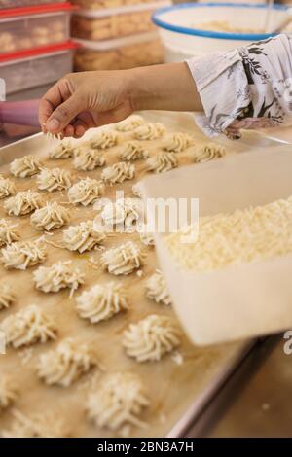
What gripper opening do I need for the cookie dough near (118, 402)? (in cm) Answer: 3.8 cm
